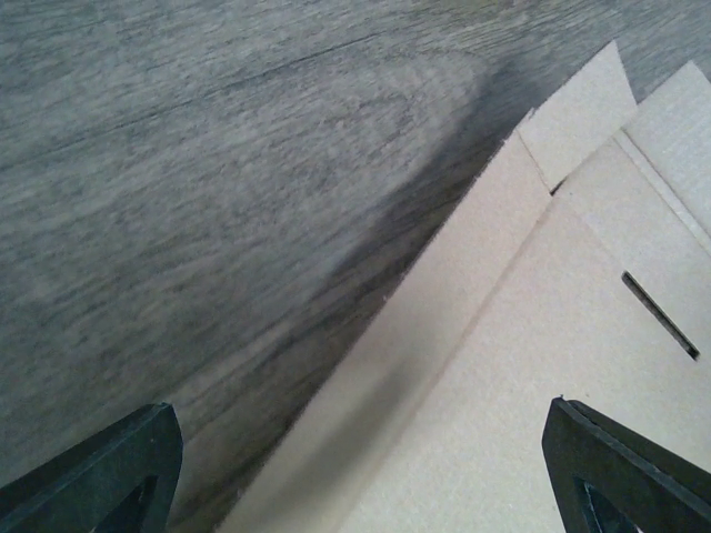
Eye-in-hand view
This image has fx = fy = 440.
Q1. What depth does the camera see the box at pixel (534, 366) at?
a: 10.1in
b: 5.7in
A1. b: 5.7in

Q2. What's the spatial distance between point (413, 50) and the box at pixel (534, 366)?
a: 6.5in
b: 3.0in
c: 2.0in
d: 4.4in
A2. d: 4.4in

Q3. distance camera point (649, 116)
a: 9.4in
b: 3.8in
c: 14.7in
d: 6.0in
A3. d: 6.0in

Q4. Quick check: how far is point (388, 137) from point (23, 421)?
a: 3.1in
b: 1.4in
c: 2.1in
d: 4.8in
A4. d: 4.8in

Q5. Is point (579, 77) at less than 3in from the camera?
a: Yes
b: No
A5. b: No

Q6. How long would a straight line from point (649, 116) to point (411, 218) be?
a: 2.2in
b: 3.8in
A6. b: 3.8in

